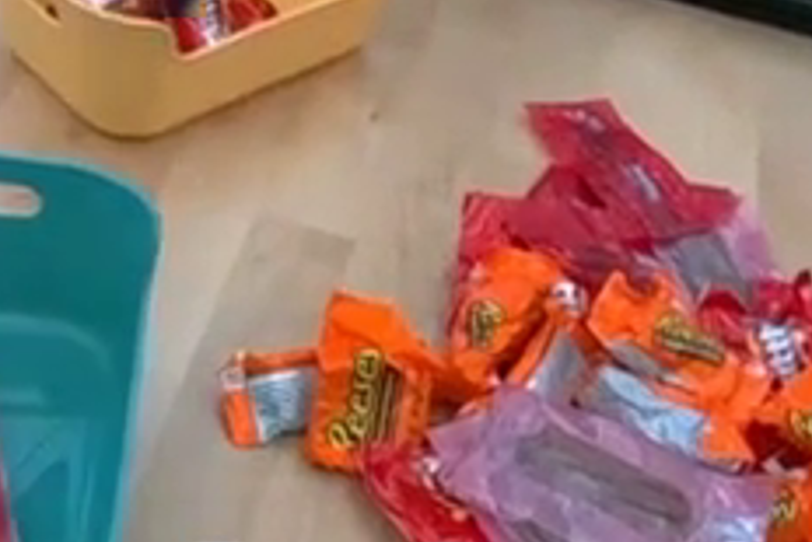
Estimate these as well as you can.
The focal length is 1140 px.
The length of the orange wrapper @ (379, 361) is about 0.065 m.
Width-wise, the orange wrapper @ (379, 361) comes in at 0.044 m.
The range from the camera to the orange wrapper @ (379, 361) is 0.435 m.
